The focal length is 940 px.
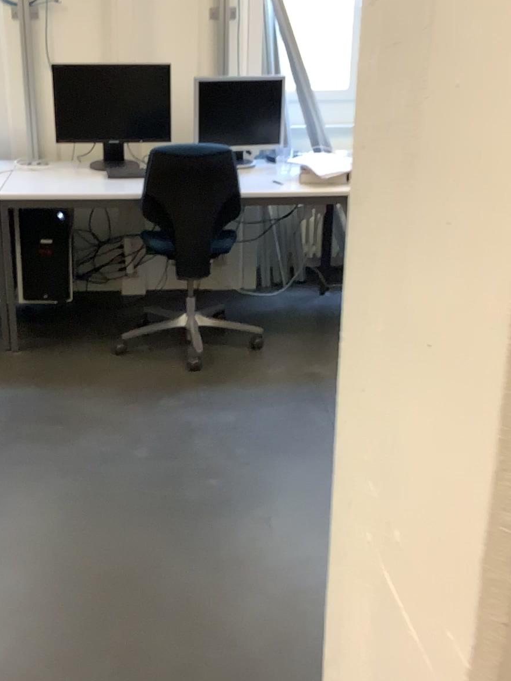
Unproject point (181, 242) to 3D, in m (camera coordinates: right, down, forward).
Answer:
(-0.31, -0.42, 3.99)

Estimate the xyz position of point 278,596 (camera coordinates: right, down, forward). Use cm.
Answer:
(6, 69, 255)

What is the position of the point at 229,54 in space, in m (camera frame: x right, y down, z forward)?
(-0.13, -1.43, 4.71)

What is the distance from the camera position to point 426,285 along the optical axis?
110 cm

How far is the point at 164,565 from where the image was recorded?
2.66 m

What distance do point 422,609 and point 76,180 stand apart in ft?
11.2

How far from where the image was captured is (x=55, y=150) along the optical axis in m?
4.66

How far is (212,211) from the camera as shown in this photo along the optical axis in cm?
405

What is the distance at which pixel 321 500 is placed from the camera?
9.97 feet

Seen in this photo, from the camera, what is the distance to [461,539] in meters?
1.04

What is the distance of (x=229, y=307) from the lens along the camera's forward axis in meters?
4.73

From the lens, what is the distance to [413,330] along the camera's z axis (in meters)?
1.15

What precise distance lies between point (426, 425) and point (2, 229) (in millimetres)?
3500

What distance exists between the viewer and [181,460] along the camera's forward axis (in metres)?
3.26

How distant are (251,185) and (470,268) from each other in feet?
10.9
